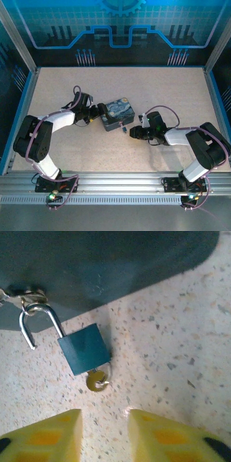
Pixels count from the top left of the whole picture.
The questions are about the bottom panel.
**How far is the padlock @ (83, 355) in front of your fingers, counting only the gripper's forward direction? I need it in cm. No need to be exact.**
3 centimeters.

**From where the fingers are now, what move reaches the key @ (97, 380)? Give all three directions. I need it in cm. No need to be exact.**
Left 0 centimeters, up 0 centimeters and forward 3 centimeters.

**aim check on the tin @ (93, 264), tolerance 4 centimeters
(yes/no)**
No.

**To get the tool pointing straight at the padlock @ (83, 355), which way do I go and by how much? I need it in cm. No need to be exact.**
Left 1 centimeter and up 2 centimeters.

